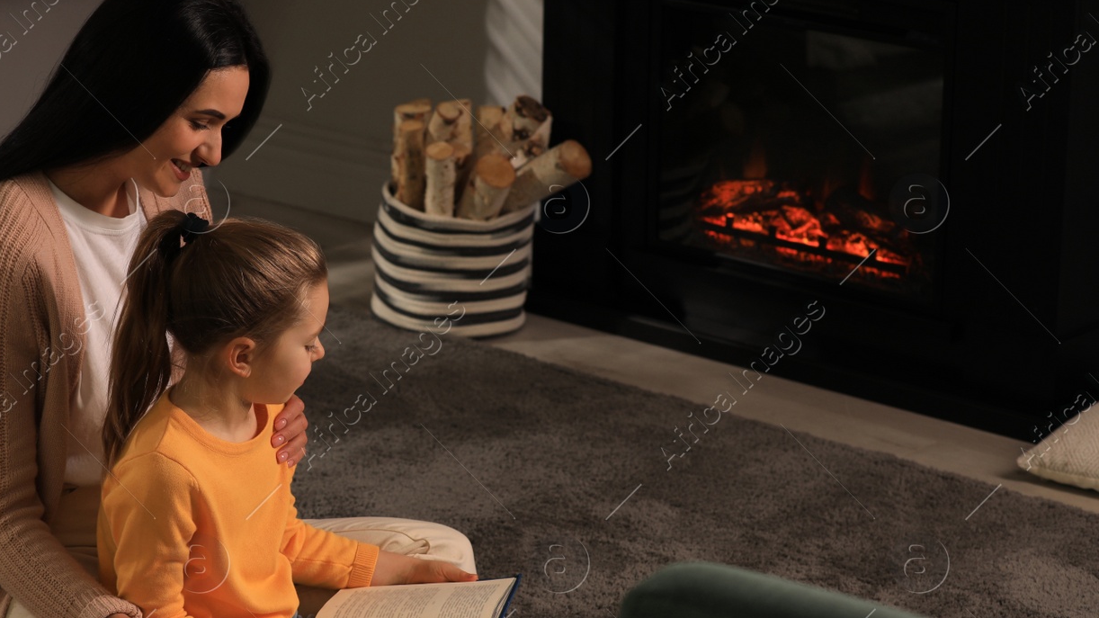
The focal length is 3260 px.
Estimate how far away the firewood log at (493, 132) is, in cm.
640.2
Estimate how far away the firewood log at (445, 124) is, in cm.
633.6
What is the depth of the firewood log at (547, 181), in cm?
625.0
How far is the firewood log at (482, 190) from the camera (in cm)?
617.2
